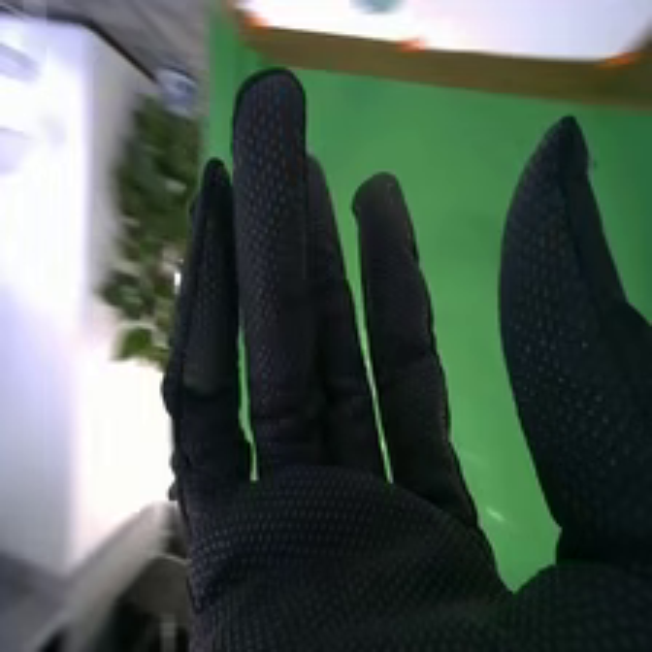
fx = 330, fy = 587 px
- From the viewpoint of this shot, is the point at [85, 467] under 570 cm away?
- yep
